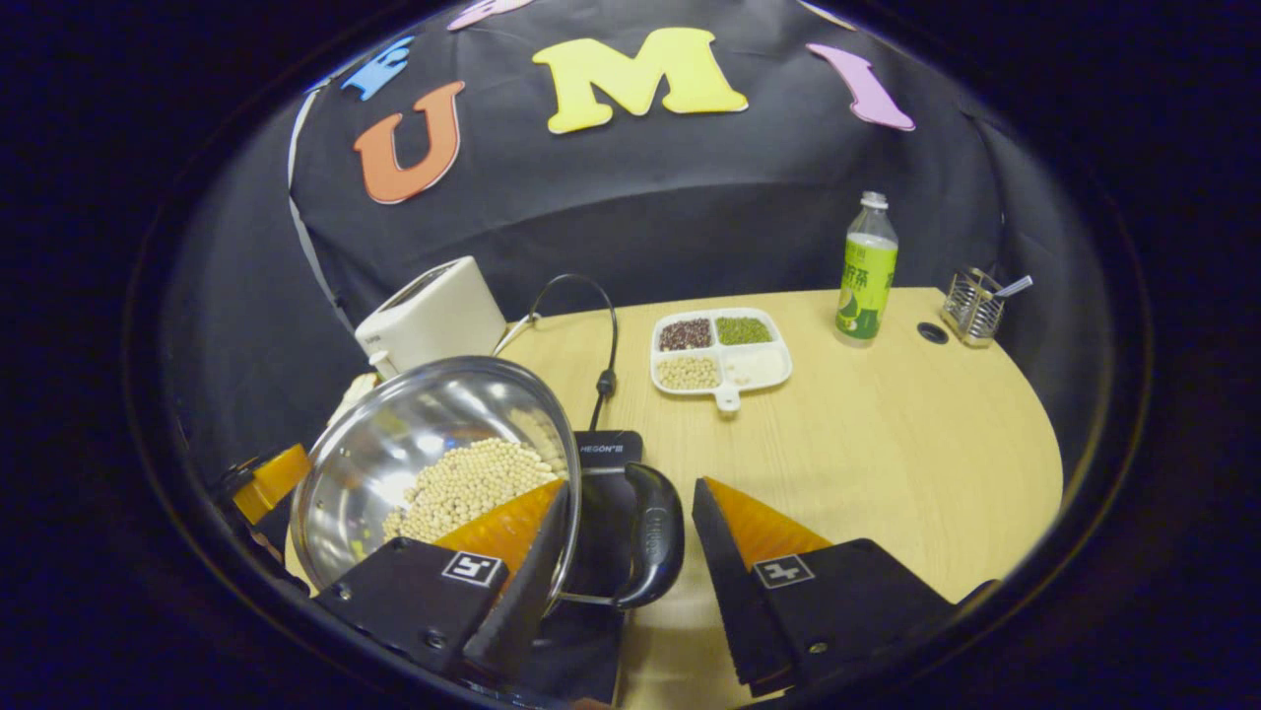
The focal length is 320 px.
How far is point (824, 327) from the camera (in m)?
0.375
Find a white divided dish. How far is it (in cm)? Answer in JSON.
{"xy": [755, 363], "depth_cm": 33.3}
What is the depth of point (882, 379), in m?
0.282
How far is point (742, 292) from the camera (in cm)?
57.2
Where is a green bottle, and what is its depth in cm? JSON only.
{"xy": [869, 238], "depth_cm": 24.4}
